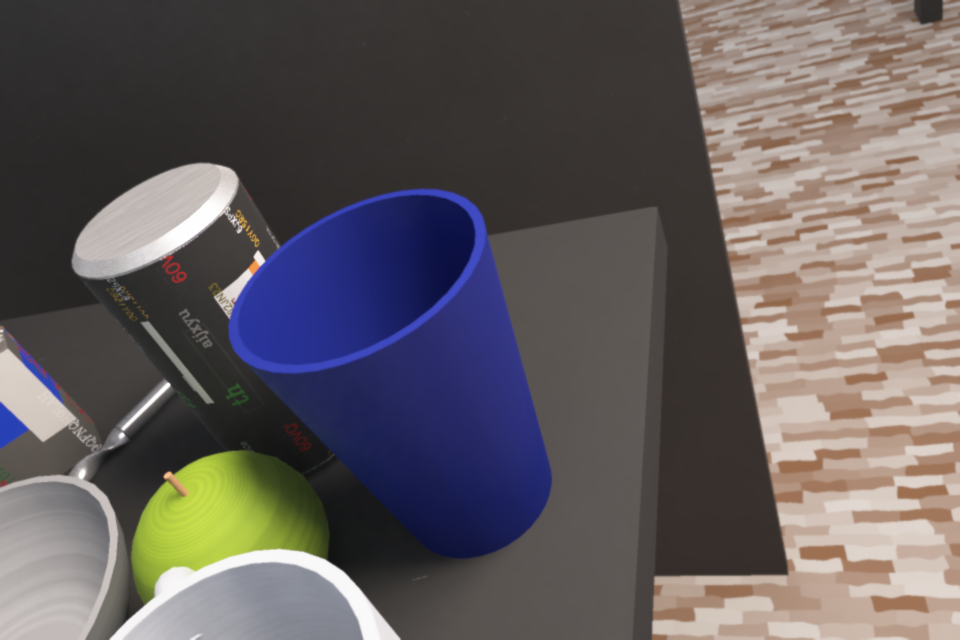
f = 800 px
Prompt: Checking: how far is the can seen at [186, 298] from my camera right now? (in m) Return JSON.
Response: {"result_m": 0.278}

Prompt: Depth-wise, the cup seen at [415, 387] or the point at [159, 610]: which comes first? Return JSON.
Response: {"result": "point at [159, 610]"}

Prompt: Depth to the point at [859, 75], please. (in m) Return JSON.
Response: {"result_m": 1.685}

